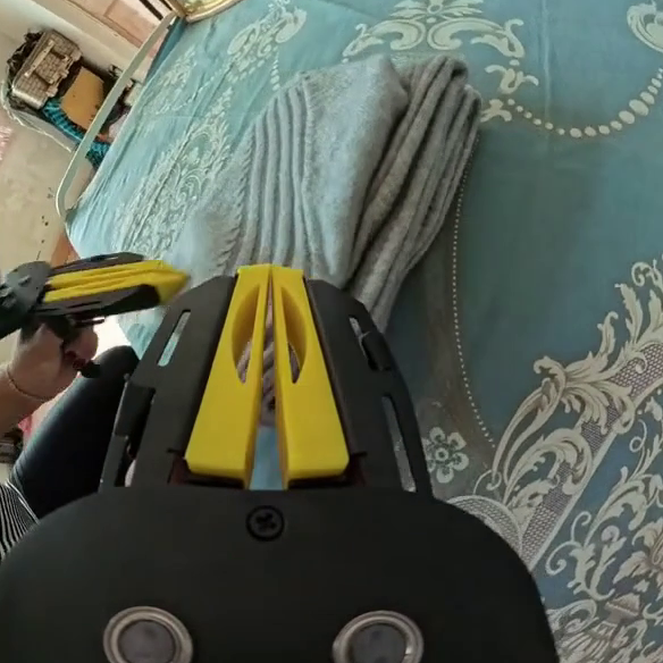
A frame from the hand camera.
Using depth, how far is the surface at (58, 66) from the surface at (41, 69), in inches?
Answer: about 5 inches
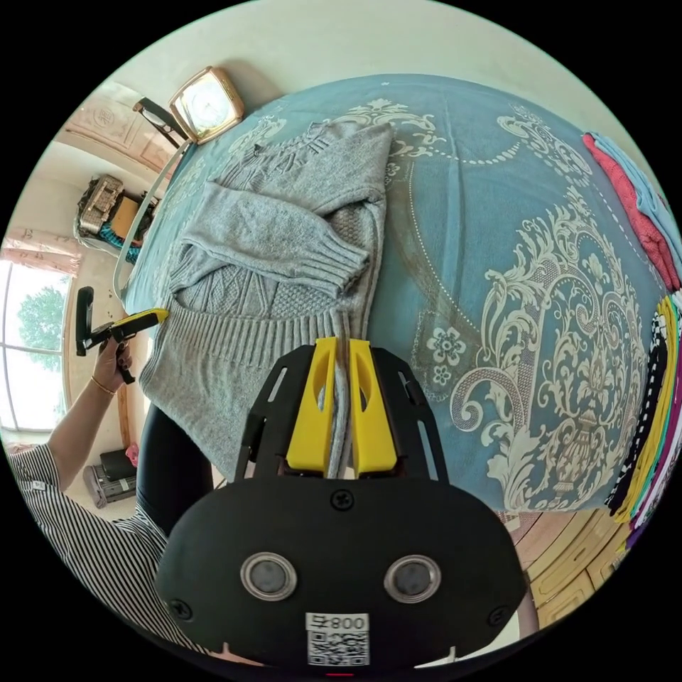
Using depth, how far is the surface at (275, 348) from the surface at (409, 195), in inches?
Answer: about 10 inches
